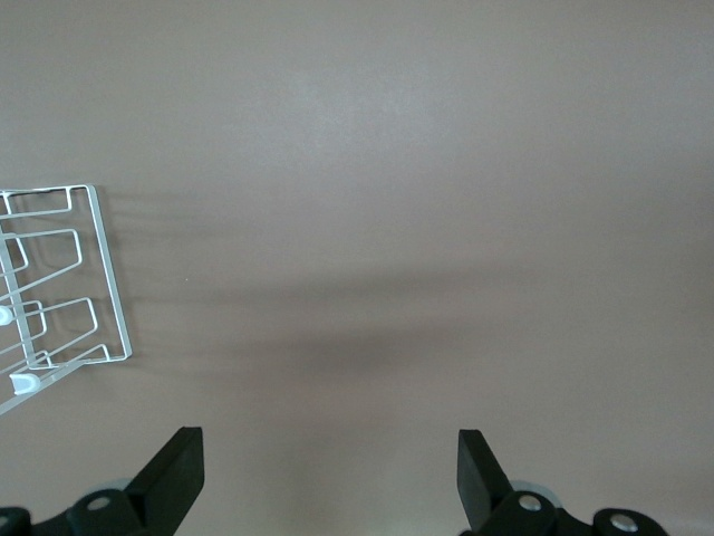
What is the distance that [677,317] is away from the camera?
1.846 feet

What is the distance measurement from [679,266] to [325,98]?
493 mm

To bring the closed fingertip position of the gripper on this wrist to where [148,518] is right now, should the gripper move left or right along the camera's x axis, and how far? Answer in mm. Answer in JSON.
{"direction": "left", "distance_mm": 46}

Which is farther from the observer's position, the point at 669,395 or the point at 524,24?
the point at 669,395

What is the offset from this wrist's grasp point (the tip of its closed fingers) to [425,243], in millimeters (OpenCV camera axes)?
(92, -98, 379)

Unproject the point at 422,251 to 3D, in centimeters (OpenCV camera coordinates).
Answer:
(7.8, -2.7, 54.6)

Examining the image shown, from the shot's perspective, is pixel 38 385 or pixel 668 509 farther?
pixel 668 509

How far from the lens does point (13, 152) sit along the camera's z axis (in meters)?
0.521

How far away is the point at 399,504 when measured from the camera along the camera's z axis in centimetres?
62.1

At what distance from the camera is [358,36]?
49.5 centimetres

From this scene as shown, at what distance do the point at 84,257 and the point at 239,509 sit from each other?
41.1 cm

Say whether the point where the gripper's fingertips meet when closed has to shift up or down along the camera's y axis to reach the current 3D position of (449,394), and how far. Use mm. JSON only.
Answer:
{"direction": "down", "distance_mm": 103}

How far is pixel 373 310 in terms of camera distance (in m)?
0.562

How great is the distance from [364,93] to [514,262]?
27.9cm

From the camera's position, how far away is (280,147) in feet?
1.706

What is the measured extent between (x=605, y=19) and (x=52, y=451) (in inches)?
35.57

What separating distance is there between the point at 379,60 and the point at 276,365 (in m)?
0.401

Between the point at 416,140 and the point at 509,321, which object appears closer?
the point at 416,140

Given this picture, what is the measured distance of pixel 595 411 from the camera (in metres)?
0.590

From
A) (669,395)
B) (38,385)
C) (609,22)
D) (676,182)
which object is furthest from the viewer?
(669,395)

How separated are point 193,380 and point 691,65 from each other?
727 mm

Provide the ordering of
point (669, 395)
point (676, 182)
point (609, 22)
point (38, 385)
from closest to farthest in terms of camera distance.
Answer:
point (38, 385), point (609, 22), point (676, 182), point (669, 395)

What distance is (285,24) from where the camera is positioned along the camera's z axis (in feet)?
1.615

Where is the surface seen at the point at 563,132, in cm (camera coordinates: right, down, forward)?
(24.4, -16.9, 51.5)

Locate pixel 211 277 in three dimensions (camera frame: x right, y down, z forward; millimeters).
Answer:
(-191, 6, 553)

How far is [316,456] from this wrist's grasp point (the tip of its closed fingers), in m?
0.485

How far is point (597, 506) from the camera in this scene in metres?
0.621
